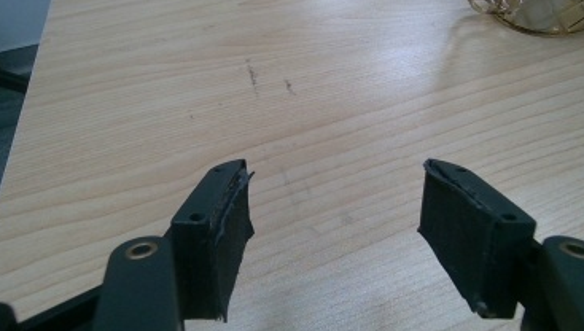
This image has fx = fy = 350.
Which is farther out, point <35, 29> or point <196, 128>? -> point <35, 29>
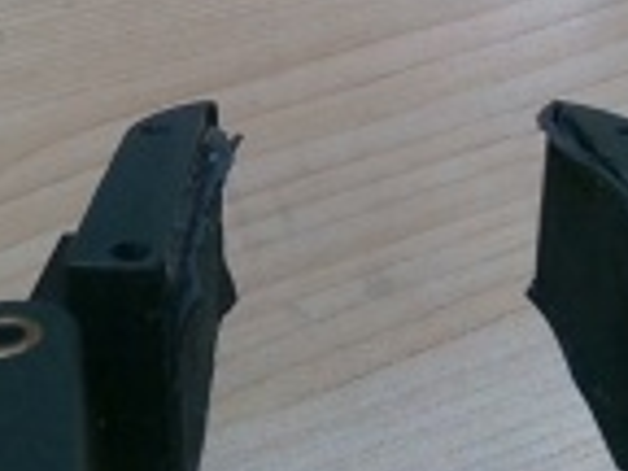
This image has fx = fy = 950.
Which is farther out, point <425, 102> or point <608, 215>? -> point <425, 102>
